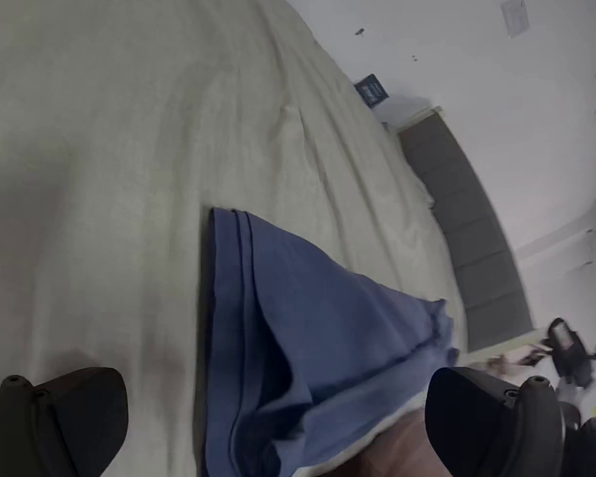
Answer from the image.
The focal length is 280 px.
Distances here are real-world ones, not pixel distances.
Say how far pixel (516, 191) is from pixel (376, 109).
2008 millimetres
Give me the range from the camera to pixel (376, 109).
1321 millimetres
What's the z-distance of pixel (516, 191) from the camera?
2232 millimetres
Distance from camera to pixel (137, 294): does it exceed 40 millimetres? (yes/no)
Yes
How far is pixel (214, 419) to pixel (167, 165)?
124 millimetres
